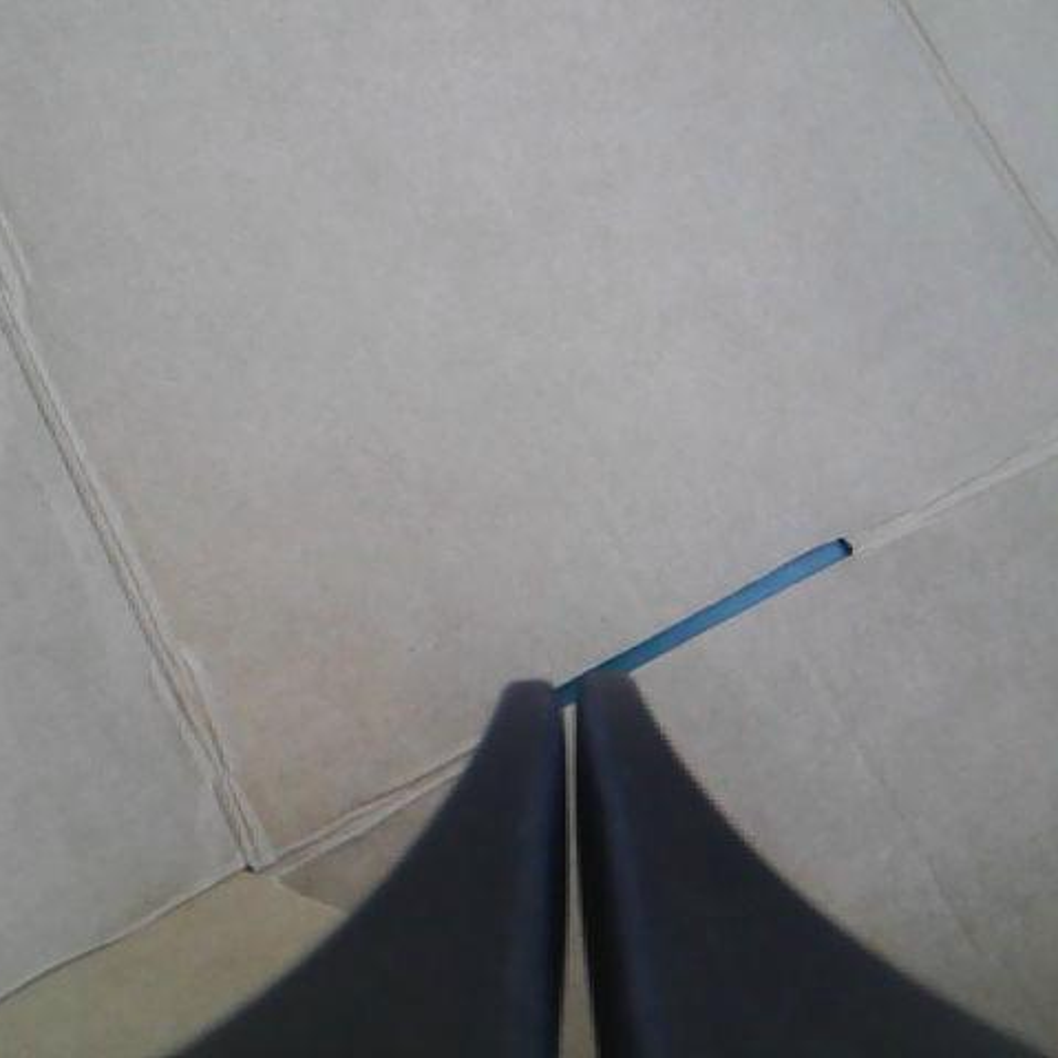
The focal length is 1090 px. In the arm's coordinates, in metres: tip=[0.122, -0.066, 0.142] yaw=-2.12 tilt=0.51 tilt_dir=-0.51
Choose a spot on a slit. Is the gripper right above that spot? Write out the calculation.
Slit: at (743, 606)
Going straight down, the gripper lands at: (575, 712)
Offset right in the picture ≈ 0.030 m
Offset up in the picture ≈ 0.017 m
Picture right, in the arm's axes = (cos(yaw), sin(yaw)) = (cos(-2.12), sin(-2.12)) = (-0.522, -0.853)
Picture up, in the arm's axes = (-sin(yaw), cos(yaw)) = (0.853, -0.522)
Move = offset right × picture right + offset up × picture up = 0.030 × (-0.522, -0.853) + 0.017 × (0.853, -0.522) = (-0.001, -0.034) m
Goal = tip + move = (0.122, -0.066) + (-0.001, -0.034) = (0.121, -0.100) m
Length of the move = √((-0.001)² + (-0.034)²) = 0.034 m
Lined up (within 0.02 m)? 0.034 ≥ 0.02, so no
